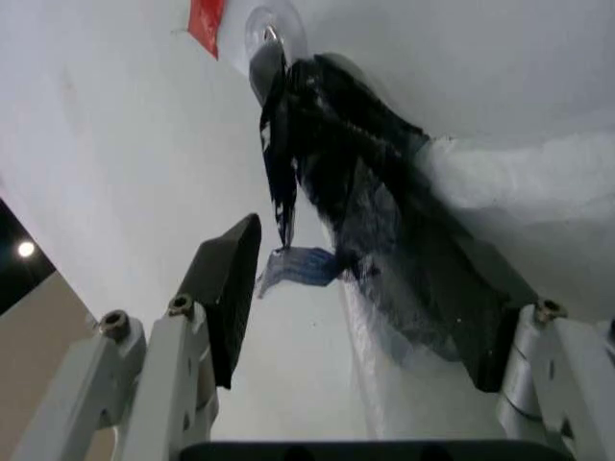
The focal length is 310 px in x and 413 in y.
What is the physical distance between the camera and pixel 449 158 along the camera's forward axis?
0.385 ft

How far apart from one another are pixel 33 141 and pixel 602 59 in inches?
24.87

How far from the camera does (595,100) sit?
0.097m

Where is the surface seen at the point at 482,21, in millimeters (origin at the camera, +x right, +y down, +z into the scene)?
(62, -56, 107)

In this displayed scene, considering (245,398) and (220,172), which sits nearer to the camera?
(220,172)

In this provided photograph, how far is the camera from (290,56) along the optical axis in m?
0.153

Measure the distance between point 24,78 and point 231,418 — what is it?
16.96 inches

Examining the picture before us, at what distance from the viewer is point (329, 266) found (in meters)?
0.138

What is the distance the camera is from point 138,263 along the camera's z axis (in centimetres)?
41.7

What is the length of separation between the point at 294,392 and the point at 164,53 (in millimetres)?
247

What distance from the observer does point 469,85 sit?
4.58 inches

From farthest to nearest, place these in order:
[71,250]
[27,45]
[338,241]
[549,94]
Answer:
1. [71,250]
2. [27,45]
3. [338,241]
4. [549,94]

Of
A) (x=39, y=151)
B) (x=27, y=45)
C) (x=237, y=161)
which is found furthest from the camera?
(x=39, y=151)

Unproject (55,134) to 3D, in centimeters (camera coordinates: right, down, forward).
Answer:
(-32.2, -9.7, 39.8)

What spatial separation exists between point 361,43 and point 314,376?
20.8 centimetres

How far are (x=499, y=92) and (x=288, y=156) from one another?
80mm

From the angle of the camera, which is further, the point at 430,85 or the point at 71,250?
the point at 71,250

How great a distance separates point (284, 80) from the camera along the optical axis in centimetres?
12.7

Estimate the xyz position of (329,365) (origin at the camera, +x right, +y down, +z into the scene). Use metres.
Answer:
(0.020, 0.079, 0.251)

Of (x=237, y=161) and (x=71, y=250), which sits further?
(x=71, y=250)

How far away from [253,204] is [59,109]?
0.299m

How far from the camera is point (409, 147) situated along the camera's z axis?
12.1 cm

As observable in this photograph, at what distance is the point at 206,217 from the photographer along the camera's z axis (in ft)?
0.877
